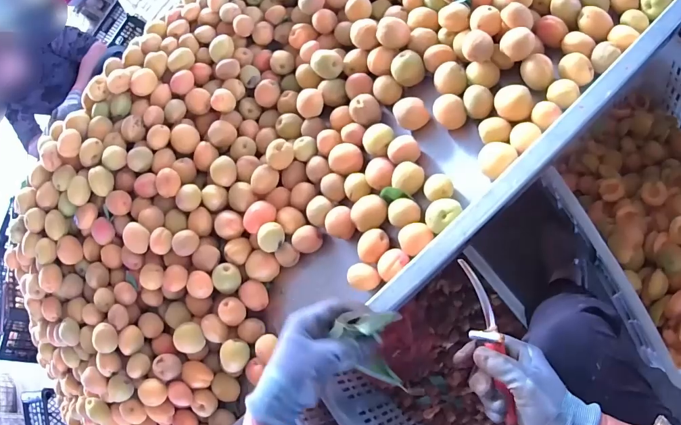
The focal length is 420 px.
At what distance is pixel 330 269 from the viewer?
589 mm

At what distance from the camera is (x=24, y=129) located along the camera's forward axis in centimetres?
122.3

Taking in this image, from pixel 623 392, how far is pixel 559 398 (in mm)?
93

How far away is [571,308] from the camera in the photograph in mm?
354

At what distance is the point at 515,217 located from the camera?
792 millimetres

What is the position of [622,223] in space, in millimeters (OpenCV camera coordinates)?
(424, 11, 526)

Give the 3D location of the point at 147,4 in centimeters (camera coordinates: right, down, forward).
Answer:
(-100.7, -105.9, 176.4)

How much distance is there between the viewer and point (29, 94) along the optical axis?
3.932 ft

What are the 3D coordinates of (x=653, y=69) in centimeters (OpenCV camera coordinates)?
(59.5, -29.6, 60.4)

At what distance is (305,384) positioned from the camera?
0.361m

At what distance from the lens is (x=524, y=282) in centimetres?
84.2

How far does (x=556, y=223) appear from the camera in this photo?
0.711 metres

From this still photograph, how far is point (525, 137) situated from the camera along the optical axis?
44.6 centimetres
